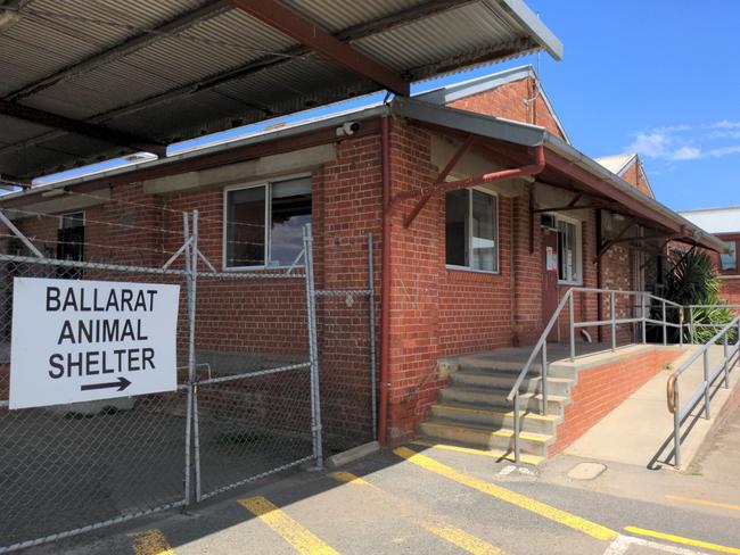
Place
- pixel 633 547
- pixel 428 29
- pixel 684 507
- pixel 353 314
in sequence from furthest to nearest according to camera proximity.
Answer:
pixel 353 314 → pixel 428 29 → pixel 684 507 → pixel 633 547

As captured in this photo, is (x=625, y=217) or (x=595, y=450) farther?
(x=625, y=217)

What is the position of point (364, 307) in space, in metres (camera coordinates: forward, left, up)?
(7.17, 0.06, -0.35)

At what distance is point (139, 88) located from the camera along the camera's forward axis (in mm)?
7477

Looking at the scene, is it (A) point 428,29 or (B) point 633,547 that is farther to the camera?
(A) point 428,29

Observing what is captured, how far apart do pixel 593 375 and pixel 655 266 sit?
11.1 m

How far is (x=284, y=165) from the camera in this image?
315 inches

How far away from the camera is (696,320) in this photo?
15914mm

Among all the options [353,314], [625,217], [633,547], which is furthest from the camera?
[625,217]

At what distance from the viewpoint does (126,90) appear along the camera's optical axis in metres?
7.54

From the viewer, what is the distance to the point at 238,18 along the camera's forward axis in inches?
226

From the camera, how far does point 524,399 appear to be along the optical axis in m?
7.09

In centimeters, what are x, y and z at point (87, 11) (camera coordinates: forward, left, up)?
(550, 254, 238)

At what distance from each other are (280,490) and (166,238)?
18.4 feet

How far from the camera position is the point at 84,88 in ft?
24.4

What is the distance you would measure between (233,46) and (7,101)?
3.59 m

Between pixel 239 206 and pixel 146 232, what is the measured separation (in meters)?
1.84

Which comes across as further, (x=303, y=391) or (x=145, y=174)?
(x=145, y=174)

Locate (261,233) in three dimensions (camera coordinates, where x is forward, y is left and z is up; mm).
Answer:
(8711, 1544, 622)

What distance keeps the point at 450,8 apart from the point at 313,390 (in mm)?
3825

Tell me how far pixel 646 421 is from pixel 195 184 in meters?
6.98

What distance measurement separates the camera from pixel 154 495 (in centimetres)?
540

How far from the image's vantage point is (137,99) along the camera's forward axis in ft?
25.8
